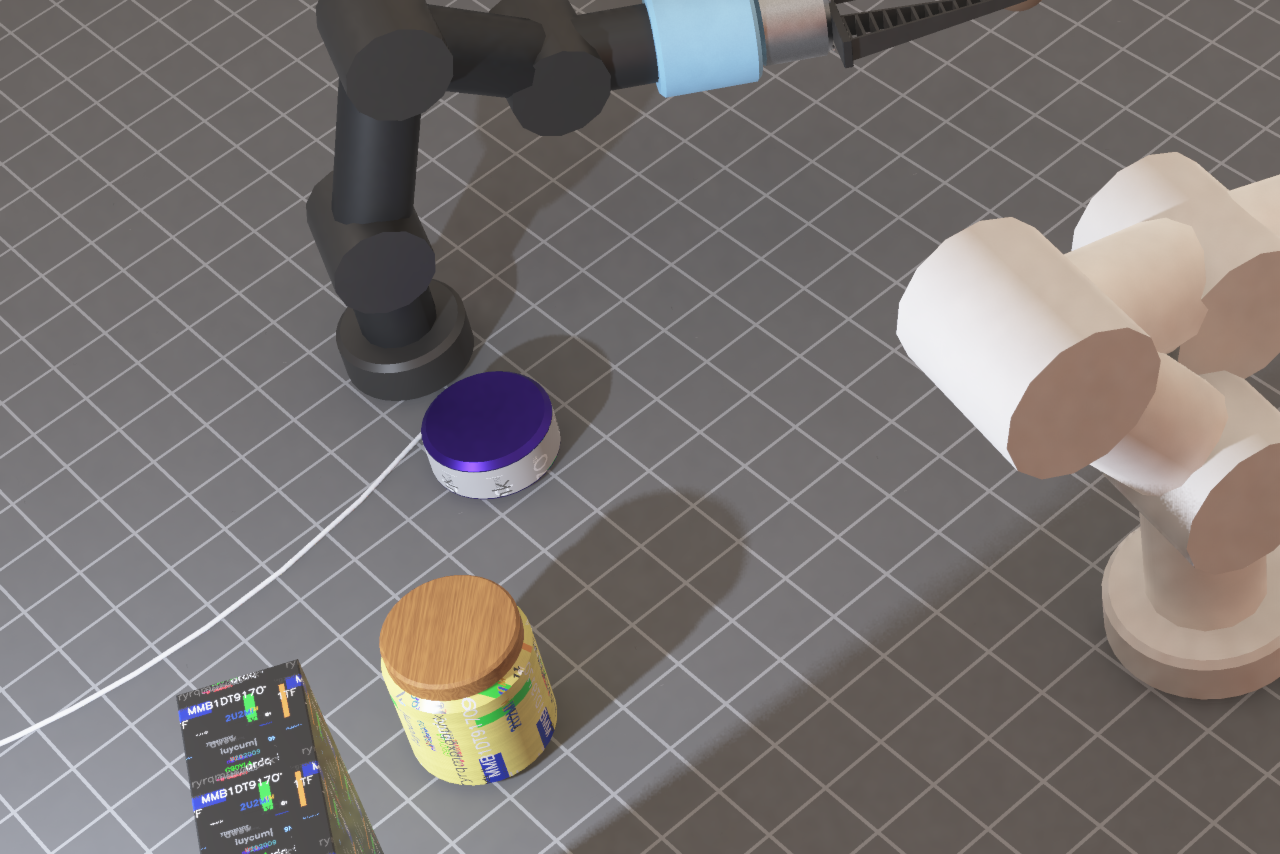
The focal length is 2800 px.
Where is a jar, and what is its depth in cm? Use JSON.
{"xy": [467, 680], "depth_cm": 155.2}
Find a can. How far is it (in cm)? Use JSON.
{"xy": [491, 435], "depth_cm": 175.7}
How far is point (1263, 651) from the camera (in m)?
1.547
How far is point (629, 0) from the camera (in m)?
2.076
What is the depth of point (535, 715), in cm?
160.2
